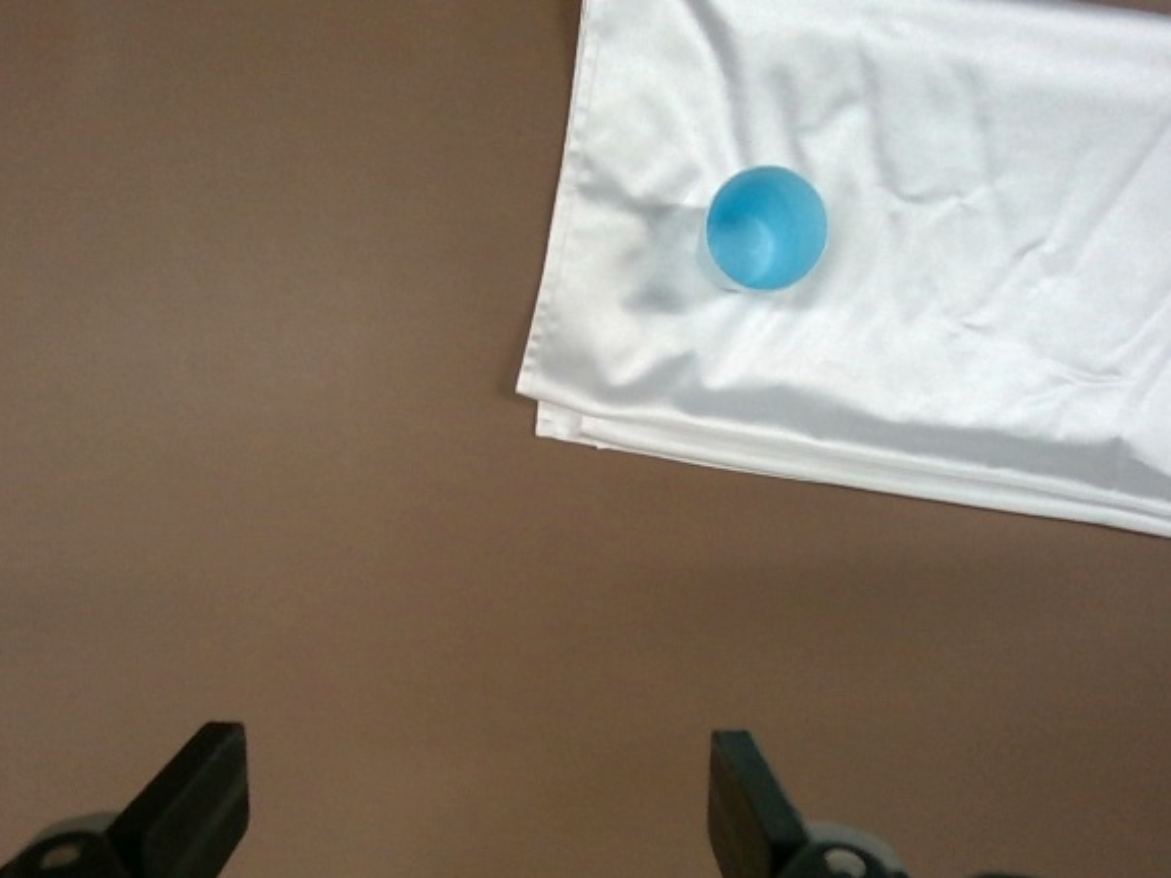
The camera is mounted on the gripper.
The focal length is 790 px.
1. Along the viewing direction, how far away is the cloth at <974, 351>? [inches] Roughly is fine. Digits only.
22
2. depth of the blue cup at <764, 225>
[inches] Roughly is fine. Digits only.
20
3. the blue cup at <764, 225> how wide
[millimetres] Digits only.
78
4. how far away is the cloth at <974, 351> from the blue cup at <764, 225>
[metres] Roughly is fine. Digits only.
0.19
